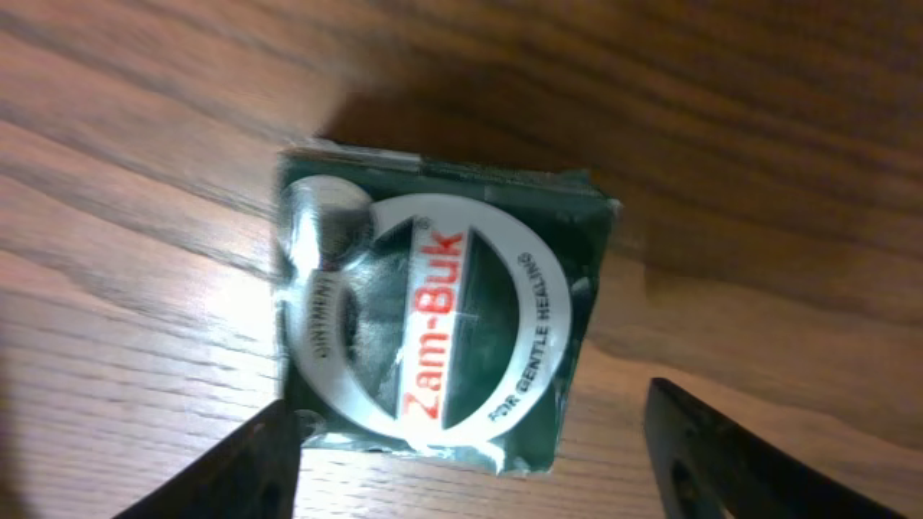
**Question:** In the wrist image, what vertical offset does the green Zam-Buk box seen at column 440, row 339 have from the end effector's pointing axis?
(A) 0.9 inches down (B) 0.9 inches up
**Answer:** B

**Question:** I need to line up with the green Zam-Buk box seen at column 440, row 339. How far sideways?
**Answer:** 0.1 inches left.

